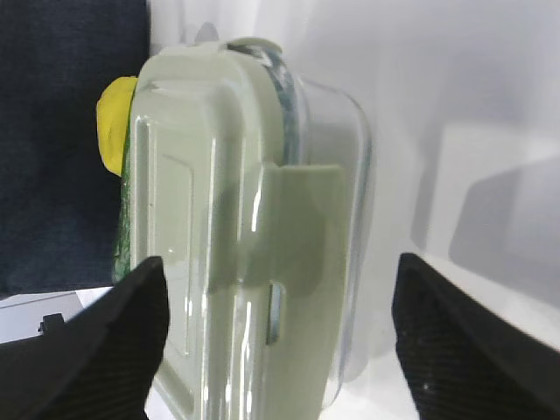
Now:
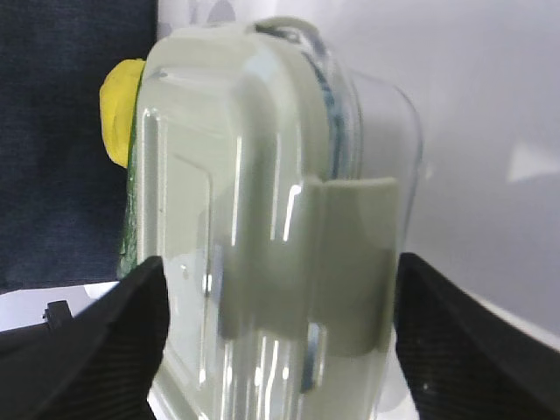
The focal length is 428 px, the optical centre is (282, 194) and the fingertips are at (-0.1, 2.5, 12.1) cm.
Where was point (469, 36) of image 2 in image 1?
[406, 50]
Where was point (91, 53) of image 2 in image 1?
[89, 72]
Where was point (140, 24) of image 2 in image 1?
[134, 46]
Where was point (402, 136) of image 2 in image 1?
[353, 136]
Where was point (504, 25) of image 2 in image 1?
[432, 39]
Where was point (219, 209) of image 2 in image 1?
[199, 198]
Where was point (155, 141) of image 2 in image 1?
[146, 144]
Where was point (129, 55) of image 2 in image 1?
[123, 73]
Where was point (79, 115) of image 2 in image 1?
[76, 128]
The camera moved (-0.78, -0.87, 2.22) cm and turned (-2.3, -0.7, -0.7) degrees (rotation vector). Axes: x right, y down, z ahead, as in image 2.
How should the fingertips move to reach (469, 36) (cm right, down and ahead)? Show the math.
Match in image 1: (406, 50)
Lens distortion: small
Without the rotation = (406, 50) rotated by (2.3, 0.7, 0.7) degrees = (415, 32)
Parallax in x = 415 - 469 = -54 px
Pixels from centre = 415 - 282 = 133 px
Depth = (focal length · move right - pixels from centre · move ahead) / parallax = (428 · (-0.78) - 133 · 2.22) / (-54) = (-333.84 - 295.26) / (-54) = -629.1 / (-54) = 11.7 cm
Right of the camera = (x - centre x) · depth / focal length = (469 - 282) · 11.7 / 428 = 5.1 cm
Down from the camera = (y - centre y) · depth / focal length = (36 - 194) · 11.7 / 428 = -4.3 cm
Offset = (right, down, depth) - fingertips = (5.1, -4.3, 11.7) - (-0.1, 2.5, 12.1) = (5.2, -6.8, -0.4) cm
Between the fingers? no
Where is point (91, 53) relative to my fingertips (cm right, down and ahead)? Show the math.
Match in image 1: (89, 72)
Lens distortion: small
Without the rotation = (89, 72) rotated by (2.3, 0.7, 0.7) degrees = (95, 52)
Parallax in x = 95 - 91 = 4 px, too small to triangulate
Depth ≈ 27.0 cm
Right of the camera ≈ -11.9 cm
Down from the camera ≈ -8.7 cm
Offset = (right, down, depth) - fingertips = (-11.9, -8.7, 27.0) - (-0.1, 2.5, 12.1) = (-11.8, -11.2, 14.9) cm
Between the fingers? no
